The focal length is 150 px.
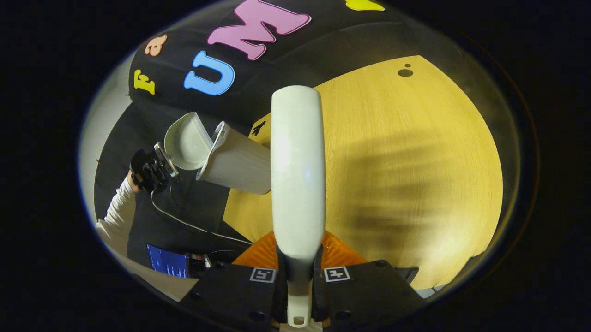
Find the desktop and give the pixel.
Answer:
[416,161]

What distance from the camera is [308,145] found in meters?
0.089

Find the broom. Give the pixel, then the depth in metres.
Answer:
(295, 175), 0.088 metres

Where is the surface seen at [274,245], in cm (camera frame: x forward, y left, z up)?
(9.9, 1.6, -6.5)

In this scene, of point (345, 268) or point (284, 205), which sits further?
point (284, 205)

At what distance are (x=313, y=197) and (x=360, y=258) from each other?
6.2 centimetres

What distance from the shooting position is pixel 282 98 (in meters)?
0.090

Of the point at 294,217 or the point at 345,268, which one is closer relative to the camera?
the point at 345,268

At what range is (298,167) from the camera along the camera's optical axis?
0.088m

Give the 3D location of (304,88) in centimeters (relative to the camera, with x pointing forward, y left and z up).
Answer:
(8.9, -0.5, 6.4)

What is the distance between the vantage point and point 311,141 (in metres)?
0.089

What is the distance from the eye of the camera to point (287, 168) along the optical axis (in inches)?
3.48

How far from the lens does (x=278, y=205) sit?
0.298 feet

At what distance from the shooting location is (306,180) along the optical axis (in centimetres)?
8.9

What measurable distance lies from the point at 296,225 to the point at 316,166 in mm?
45

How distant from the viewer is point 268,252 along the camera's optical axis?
8.8cm

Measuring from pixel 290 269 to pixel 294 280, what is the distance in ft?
0.054

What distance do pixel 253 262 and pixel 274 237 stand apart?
3.5cm
